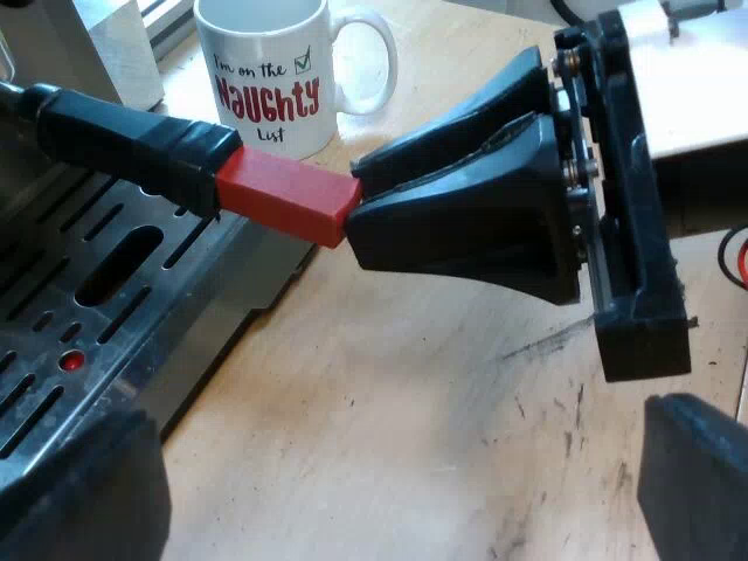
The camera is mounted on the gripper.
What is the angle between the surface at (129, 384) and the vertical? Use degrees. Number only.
66
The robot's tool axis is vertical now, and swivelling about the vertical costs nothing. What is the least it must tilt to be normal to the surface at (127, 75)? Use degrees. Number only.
87
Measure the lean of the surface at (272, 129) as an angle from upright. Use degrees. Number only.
0
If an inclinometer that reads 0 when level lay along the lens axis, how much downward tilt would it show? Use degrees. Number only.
49
